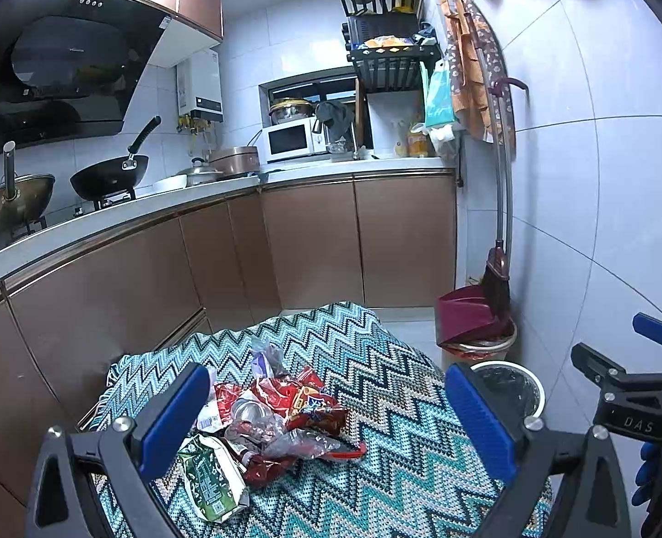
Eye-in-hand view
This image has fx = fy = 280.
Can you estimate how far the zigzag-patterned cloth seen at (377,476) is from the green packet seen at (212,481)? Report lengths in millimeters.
About 187 millimeters.
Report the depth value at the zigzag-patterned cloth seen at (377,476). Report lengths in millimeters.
About 251 millimeters from the camera.
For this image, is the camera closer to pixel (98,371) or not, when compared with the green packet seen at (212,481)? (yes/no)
No
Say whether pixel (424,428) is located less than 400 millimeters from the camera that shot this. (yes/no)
Yes
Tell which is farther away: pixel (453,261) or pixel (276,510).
Pixel (453,261), it's more distant.
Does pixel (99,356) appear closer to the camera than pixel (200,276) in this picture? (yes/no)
Yes
